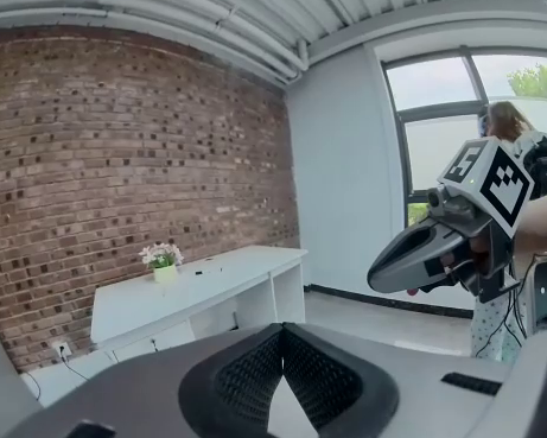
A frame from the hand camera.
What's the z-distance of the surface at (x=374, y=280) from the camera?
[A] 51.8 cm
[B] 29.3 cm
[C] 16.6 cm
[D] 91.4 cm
[C]
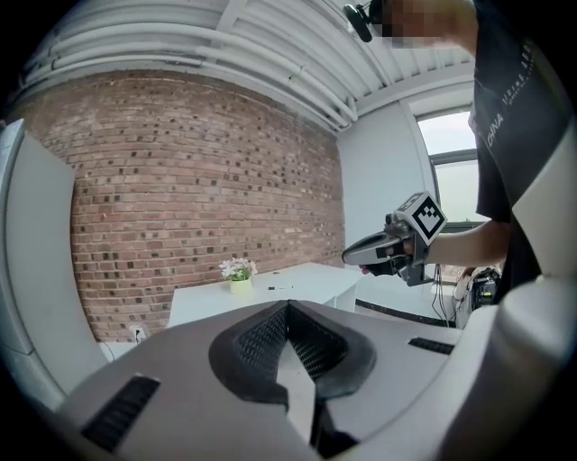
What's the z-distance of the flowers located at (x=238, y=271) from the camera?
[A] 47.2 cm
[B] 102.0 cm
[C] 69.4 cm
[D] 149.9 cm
[C]
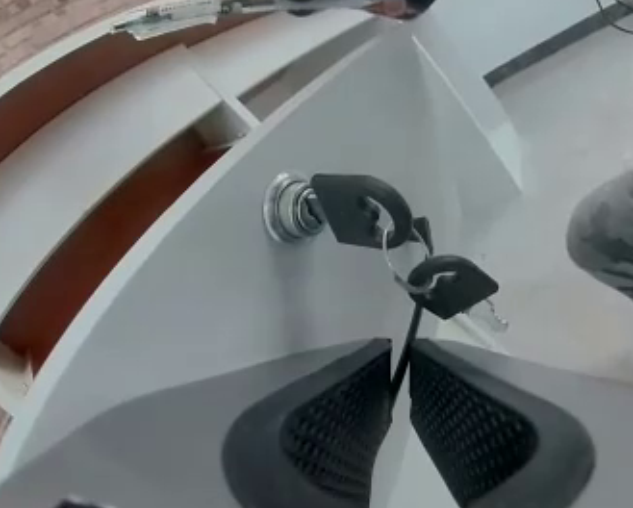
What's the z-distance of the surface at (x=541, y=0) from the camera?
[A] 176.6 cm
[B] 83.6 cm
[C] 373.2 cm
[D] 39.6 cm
[B]
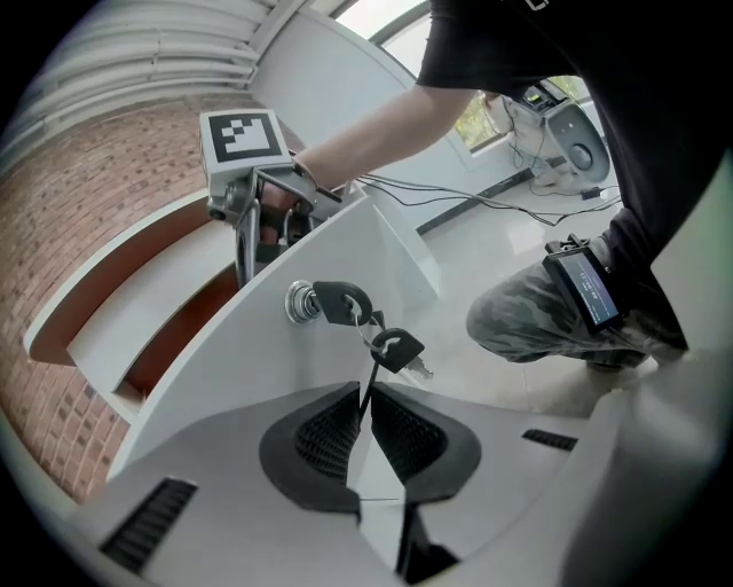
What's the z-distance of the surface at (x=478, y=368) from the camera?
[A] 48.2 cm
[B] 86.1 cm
[A]
